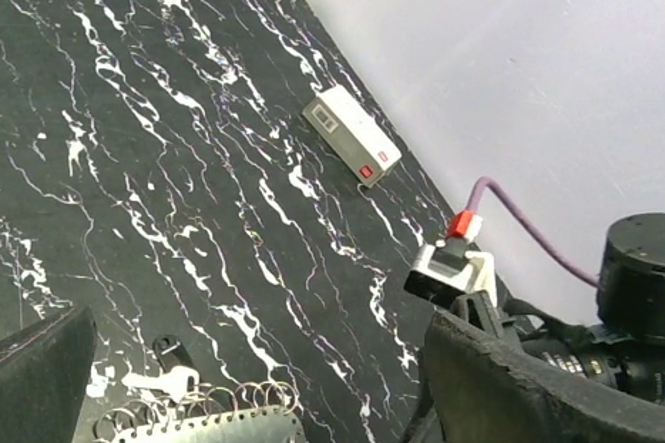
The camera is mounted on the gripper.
the key at x=177, y=382 left or right of hand - left
fingers to the key at x=177, y=382 forward along the gripper's axis - 9.4 cm
